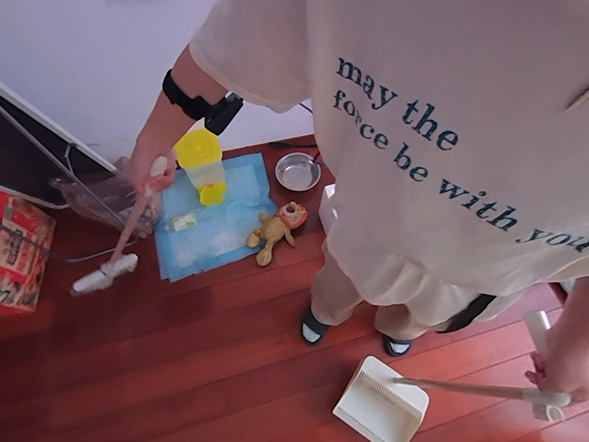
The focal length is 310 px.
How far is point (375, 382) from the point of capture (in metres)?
1.069

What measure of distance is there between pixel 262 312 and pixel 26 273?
3.097 feet

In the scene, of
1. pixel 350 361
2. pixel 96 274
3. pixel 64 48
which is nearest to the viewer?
pixel 64 48

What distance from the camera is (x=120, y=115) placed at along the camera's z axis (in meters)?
1.280

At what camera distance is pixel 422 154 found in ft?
0.755

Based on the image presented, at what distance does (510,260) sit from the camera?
0.260m

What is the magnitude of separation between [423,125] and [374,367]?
1.050 metres

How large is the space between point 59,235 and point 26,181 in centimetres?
29.3

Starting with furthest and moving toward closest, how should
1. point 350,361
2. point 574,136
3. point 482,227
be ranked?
point 350,361
point 482,227
point 574,136

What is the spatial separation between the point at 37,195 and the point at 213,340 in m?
0.935

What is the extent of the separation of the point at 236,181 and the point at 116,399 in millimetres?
995

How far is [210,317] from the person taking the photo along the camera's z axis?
125.9 cm

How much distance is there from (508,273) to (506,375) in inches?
49.06

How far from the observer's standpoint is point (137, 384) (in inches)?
45.49

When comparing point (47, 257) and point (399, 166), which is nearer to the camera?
point (399, 166)

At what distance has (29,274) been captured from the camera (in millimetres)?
1229

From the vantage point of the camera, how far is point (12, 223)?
115.4 centimetres

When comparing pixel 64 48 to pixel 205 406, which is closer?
pixel 64 48

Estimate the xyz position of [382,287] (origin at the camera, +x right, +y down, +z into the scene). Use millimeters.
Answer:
(135, 103, 476)

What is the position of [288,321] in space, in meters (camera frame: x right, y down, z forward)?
(-0.025, 0.412, 1.262)

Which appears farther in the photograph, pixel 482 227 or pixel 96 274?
pixel 96 274

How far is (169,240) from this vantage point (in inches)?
53.96

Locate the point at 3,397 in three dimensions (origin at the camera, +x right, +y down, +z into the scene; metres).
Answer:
(-1.113, 0.675, 1.180)
